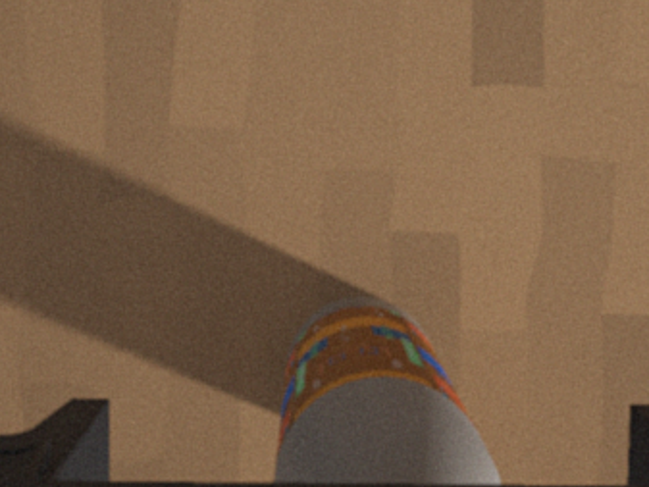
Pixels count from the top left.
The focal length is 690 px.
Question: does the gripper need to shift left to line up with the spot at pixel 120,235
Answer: yes

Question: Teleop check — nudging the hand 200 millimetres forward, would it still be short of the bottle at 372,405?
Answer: no

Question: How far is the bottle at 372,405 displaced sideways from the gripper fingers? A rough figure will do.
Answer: right by 7 millimetres

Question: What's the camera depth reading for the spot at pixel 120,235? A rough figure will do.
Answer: 289 millimetres

